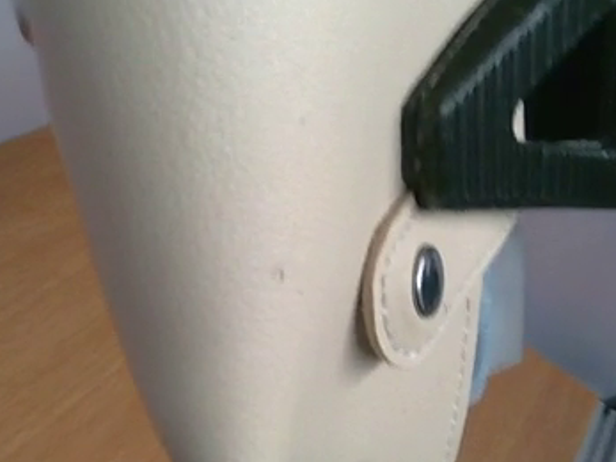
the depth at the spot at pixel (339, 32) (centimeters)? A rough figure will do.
around 7 cm
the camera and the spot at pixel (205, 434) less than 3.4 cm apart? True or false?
false
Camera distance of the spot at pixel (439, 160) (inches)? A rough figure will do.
around 3 in
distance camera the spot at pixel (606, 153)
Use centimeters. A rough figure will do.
around 11 cm
